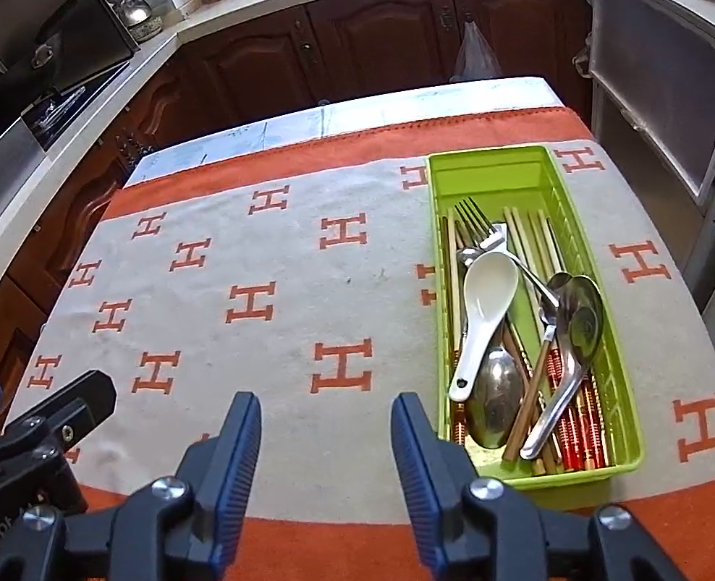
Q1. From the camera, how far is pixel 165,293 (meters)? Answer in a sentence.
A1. I'd estimate 0.432 meters.

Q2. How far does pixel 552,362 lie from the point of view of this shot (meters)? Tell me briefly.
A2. Close to 0.281 meters.

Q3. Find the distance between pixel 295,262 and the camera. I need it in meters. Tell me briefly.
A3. Around 0.413 meters.

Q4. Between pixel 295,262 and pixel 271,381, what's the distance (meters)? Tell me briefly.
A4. approx 0.126 meters

